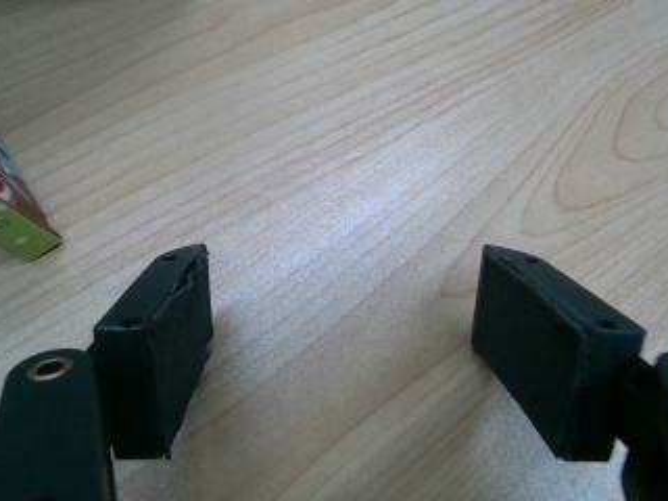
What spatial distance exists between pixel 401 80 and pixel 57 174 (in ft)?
0.368

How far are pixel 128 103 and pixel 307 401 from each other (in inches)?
4.29

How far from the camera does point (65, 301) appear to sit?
104 mm

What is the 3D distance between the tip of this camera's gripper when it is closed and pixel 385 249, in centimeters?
1.5

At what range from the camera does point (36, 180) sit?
122 millimetres

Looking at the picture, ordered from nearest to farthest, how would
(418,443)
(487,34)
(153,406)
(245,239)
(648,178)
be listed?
1. (153,406)
2. (418,443)
3. (245,239)
4. (648,178)
5. (487,34)

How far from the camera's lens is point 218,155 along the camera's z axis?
131mm

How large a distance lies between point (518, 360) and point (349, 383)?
3.6 cm

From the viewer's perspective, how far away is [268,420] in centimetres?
9.5

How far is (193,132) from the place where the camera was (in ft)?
0.444

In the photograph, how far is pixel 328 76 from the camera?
0.153 meters

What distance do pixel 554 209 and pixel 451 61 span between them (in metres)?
0.066

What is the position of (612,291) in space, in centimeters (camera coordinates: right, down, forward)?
(6.9, 1.0, 11.7)

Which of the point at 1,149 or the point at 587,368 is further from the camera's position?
the point at 1,149

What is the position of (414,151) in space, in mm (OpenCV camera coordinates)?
(24, -30, 137)

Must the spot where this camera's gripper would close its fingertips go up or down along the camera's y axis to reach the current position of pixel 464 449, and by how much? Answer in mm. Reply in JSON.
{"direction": "down", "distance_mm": 34}

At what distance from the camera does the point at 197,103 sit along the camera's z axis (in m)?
0.142

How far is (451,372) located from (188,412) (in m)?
0.058

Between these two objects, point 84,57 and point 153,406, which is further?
point 84,57

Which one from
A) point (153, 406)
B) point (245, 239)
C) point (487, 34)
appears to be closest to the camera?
point (153, 406)

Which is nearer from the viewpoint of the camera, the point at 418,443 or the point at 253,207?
the point at 418,443

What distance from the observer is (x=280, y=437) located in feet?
0.306

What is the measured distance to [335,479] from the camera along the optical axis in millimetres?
90

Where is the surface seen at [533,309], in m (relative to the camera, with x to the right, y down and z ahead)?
(0.032, 0.010, 0.076)

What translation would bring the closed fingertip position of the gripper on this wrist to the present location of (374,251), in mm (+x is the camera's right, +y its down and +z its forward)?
(9, -7, 6)

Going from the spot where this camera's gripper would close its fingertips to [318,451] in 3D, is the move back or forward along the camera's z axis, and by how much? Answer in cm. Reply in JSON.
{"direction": "back", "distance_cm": 2.1}
